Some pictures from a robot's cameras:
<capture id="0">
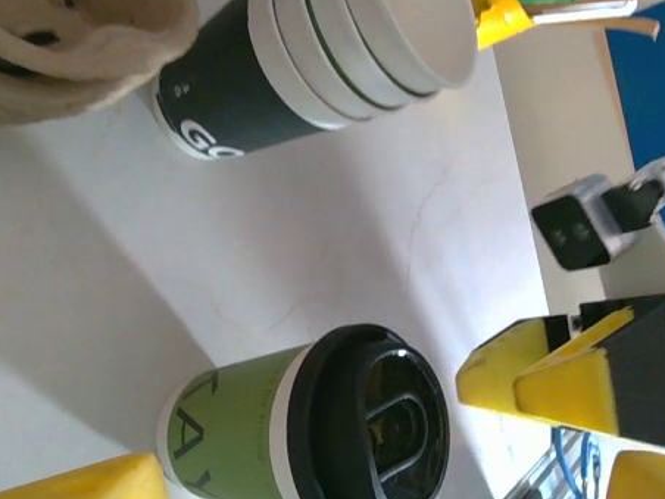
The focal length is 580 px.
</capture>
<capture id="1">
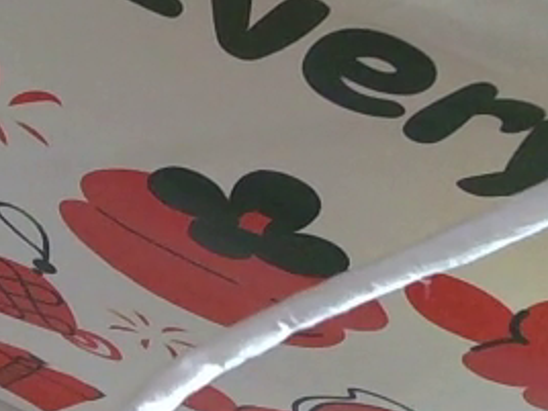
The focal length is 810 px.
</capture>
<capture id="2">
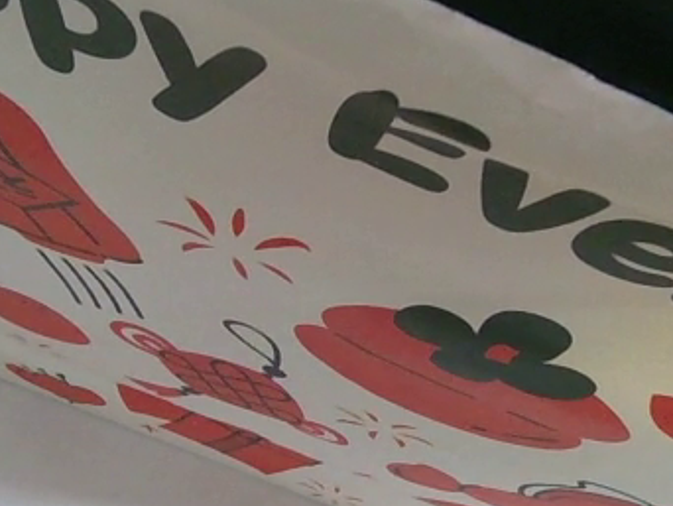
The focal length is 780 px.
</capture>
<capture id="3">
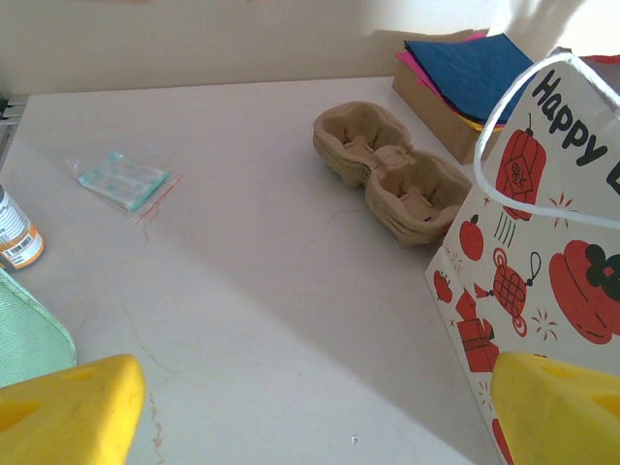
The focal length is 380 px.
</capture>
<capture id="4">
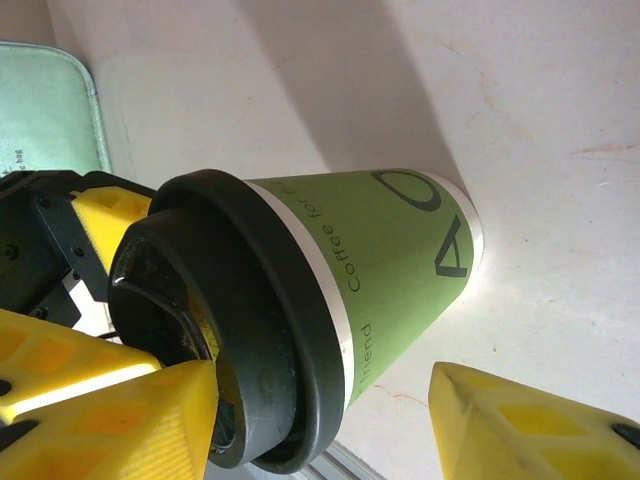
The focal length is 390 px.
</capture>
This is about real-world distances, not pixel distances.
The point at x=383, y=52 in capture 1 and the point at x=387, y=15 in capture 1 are 0.005 m apart.
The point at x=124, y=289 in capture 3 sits 0.390 m from the camera.
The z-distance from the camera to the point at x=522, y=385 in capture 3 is 0.081 m.
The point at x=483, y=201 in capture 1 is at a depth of 0.103 m.
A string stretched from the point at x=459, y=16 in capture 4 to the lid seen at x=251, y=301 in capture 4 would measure 0.133 m.
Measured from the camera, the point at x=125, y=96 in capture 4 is 0.398 m away.
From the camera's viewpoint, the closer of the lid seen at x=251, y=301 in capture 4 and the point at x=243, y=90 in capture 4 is the lid seen at x=251, y=301 in capture 4.
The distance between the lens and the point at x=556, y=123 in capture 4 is 0.133 m.
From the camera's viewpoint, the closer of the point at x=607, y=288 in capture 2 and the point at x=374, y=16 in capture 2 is the point at x=374, y=16 in capture 2.
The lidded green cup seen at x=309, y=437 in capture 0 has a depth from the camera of 0.210 m.
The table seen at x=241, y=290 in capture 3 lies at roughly 0.400 m from the camera.
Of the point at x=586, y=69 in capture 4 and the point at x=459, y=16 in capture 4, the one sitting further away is the point at x=459, y=16 in capture 4.
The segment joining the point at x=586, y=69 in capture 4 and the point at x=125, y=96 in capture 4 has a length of 0.405 m.
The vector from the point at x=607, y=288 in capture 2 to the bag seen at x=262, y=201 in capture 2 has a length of 0.046 m.
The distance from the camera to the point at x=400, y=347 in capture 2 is 0.132 m.
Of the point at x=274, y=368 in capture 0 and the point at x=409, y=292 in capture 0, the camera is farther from the point at x=409, y=292 in capture 0.
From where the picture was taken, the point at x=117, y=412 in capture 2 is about 0.270 m away.
